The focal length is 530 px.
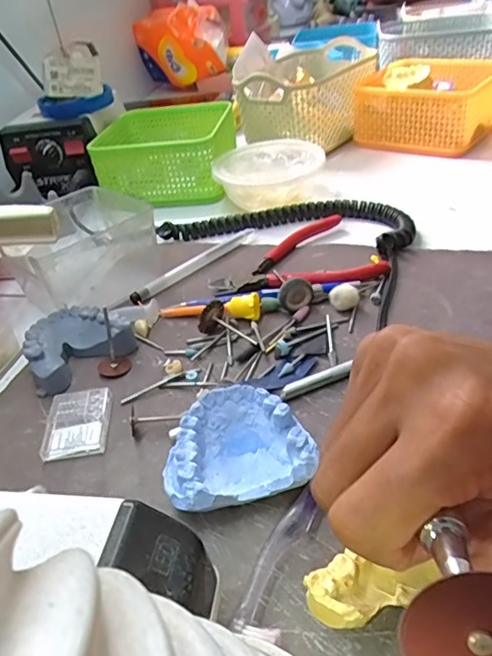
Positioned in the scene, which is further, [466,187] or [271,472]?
[466,187]

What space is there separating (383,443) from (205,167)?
398 mm

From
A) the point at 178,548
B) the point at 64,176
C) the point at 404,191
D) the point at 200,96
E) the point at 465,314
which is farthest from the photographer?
the point at 200,96

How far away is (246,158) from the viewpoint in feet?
1.656

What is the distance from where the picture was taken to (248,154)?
50.8 cm

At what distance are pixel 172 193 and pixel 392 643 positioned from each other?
43.4 cm

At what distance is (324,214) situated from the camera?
1.540 ft

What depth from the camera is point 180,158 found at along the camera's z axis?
499 mm

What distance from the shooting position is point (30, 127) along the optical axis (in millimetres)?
523

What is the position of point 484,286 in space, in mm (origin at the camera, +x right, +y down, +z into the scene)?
(163, -28, 361)

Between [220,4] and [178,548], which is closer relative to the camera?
[178,548]

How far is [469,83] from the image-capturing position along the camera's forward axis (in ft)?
2.071

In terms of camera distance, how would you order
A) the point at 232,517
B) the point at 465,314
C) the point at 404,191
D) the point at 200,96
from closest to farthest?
the point at 232,517 < the point at 465,314 < the point at 404,191 < the point at 200,96

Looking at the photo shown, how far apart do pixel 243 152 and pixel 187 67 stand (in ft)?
1.326

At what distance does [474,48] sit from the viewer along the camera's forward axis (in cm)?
65.6

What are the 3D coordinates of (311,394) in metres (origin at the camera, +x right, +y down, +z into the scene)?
(0.037, 0.038, 0.298)

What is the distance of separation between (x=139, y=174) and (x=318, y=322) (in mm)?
269

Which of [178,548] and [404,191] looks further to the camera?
[404,191]

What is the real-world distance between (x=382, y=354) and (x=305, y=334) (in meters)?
0.162

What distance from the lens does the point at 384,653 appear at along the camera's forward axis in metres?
0.191

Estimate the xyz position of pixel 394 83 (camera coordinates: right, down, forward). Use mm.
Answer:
(161, -265, 571)

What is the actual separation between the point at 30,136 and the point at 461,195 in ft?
1.510

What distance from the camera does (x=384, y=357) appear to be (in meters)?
0.178
